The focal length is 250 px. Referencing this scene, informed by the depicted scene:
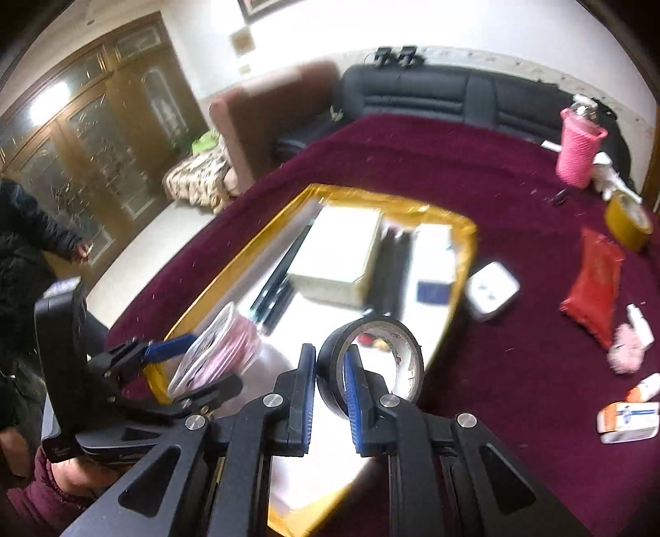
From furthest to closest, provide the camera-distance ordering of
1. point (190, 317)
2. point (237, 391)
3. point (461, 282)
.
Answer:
point (190, 317) > point (461, 282) > point (237, 391)

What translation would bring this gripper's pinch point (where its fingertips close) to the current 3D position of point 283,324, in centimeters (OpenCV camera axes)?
(-4.5, 0.4, 12.9)

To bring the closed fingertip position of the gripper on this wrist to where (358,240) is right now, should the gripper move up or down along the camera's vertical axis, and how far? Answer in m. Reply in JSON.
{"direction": "up", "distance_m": 0.081}

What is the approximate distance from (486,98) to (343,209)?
134.5 centimetres

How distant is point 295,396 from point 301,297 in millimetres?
191

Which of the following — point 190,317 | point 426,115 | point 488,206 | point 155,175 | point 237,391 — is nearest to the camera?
point 237,391

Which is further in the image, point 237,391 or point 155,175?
point 155,175

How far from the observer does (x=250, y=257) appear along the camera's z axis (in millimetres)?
294

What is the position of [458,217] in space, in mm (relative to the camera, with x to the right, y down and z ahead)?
(141, -72, 237)

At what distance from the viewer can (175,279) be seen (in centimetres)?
34.9

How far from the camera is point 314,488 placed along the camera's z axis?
154 mm

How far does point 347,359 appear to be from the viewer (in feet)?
0.362

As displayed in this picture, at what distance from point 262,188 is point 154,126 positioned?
305.5 cm

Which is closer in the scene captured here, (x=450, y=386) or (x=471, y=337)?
(x=450, y=386)

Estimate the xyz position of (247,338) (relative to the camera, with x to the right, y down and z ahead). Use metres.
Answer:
(-0.059, 0.040, 0.181)

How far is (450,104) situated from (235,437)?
5.162 feet

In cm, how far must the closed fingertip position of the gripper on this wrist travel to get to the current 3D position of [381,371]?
9.7

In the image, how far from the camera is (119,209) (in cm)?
214.9

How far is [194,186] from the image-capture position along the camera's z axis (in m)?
1.828

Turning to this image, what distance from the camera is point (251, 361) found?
0.595 feet

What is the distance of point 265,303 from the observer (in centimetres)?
26.2

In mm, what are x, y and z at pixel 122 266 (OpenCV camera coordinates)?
(-2207, -207, 2092)

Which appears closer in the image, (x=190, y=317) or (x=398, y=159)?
(x=190, y=317)

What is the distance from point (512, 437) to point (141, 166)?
3.492 meters

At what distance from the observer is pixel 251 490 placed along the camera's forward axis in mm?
43

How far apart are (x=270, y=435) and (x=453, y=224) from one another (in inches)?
10.06

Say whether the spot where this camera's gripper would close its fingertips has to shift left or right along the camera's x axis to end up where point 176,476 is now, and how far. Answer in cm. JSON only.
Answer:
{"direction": "left", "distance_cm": 4.0}
